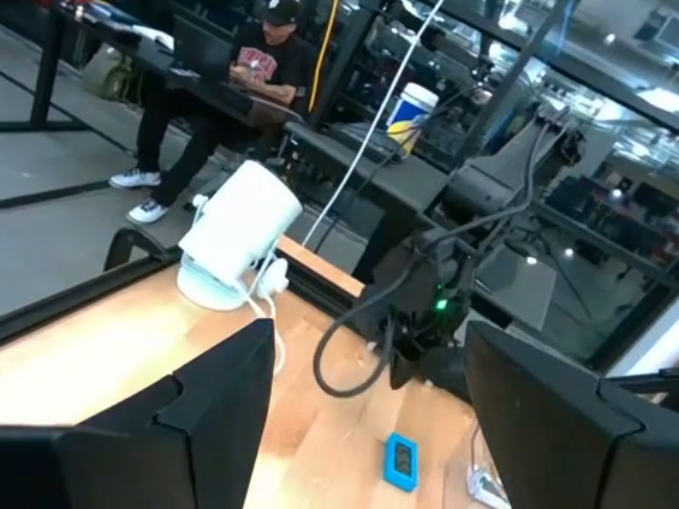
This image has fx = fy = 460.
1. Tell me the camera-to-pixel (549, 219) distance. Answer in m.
About 3.54 metres
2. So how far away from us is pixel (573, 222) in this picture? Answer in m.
About 3.48 metres
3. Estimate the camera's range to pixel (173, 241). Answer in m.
About 2.29 metres
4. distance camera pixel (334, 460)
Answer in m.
About 0.50 metres
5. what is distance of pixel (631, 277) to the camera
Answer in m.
About 3.40 metres
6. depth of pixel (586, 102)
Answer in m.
About 3.33 metres
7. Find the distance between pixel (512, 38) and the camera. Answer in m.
About 3.18 metres
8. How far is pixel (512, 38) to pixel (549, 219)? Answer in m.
About 1.34 metres
